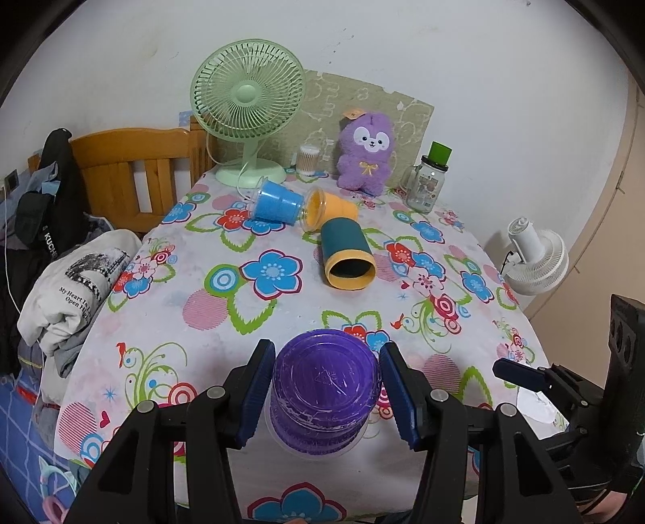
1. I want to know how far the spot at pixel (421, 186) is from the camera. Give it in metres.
about 0.552 metres
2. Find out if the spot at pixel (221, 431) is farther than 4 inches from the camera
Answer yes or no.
no
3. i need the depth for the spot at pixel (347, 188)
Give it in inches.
about 23.2 inches
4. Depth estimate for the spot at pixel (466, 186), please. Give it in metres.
about 0.690 metres
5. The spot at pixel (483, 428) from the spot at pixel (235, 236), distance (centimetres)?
about 38.8 centimetres
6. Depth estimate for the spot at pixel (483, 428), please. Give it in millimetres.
about 62 millimetres
